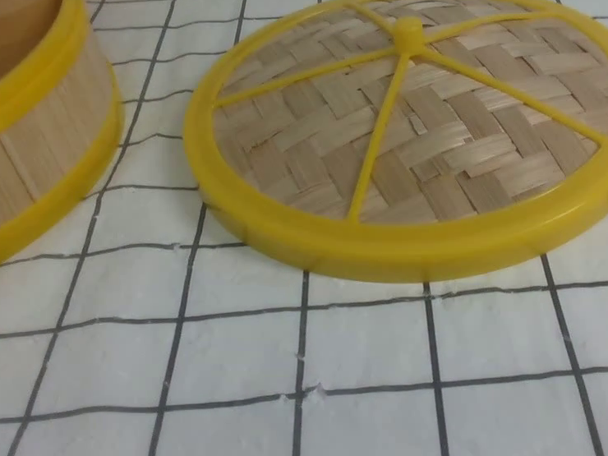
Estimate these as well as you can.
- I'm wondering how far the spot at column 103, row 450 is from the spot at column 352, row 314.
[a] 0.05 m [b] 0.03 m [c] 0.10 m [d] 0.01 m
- c
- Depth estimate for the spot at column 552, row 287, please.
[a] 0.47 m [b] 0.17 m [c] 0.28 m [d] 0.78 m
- c
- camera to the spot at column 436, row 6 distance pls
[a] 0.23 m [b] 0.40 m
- b
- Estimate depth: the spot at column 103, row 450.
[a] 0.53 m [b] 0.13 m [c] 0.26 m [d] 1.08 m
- c
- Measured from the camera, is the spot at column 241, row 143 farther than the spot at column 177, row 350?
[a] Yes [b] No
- a
